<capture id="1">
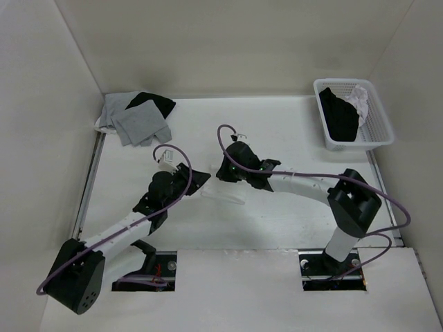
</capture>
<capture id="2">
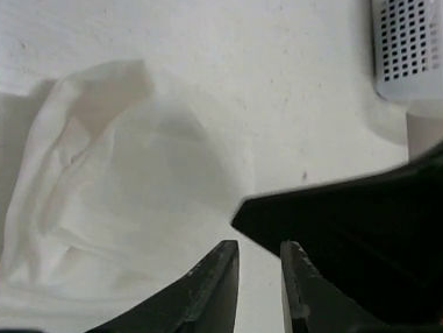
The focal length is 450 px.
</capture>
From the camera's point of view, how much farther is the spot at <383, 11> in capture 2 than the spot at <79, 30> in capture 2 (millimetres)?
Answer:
357 millimetres.
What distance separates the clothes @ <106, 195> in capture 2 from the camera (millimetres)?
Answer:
256 millimetres.
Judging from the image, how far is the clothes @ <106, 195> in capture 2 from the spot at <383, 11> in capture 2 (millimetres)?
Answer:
509 millimetres.
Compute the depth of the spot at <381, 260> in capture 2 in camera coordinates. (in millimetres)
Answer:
169 millimetres.
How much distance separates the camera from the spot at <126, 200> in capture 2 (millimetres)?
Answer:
266 millimetres.
